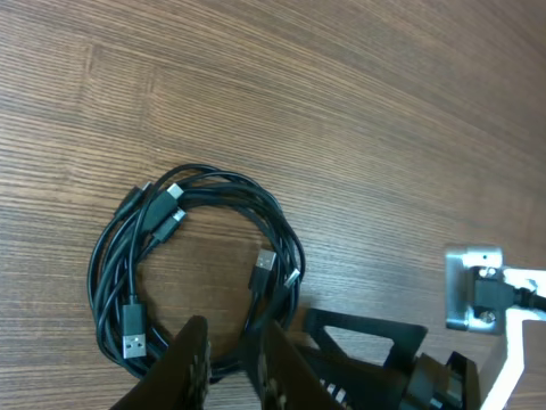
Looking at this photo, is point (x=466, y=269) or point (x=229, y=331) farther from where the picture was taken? It's point (x=229, y=331).
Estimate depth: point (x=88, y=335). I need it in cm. About 20 cm from the camera.
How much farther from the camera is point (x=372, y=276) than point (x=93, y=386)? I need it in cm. Point (x=372, y=276) is 12 cm farther back.
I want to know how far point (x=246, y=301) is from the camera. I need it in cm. Somewhere near 25 cm.
